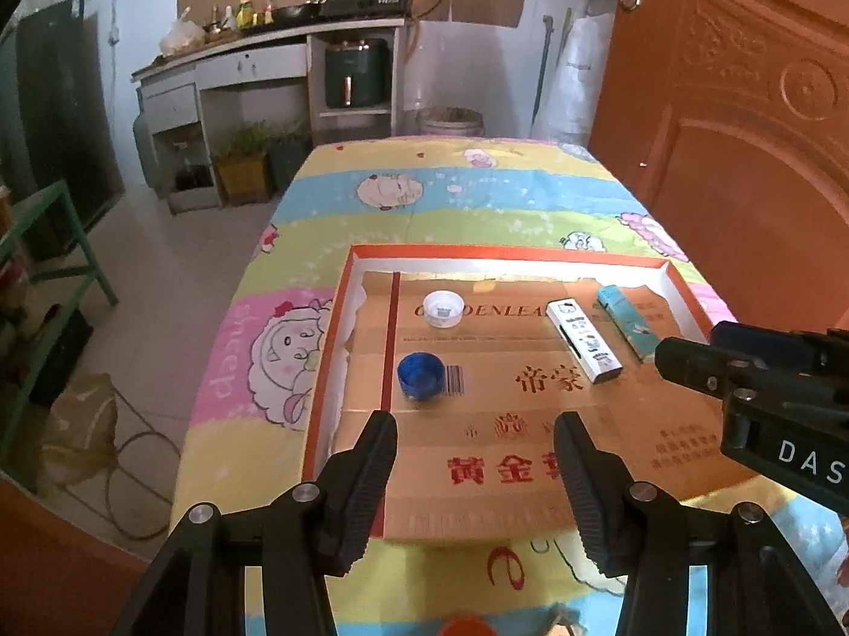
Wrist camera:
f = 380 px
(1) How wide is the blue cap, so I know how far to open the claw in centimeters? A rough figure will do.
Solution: Approx. 3 centimetres.
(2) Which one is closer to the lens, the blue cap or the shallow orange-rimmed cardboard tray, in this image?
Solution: The shallow orange-rimmed cardboard tray.
